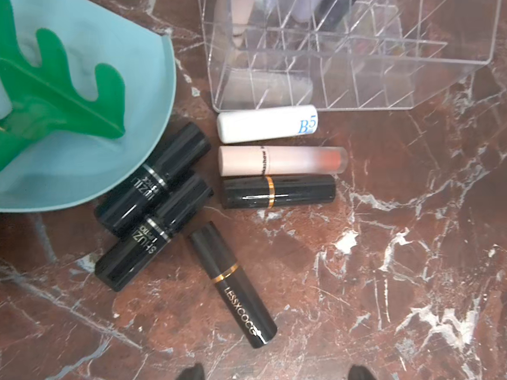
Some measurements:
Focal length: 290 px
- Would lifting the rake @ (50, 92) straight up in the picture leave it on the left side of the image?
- yes
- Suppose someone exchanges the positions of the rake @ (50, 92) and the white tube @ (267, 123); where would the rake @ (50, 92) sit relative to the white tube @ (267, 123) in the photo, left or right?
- right
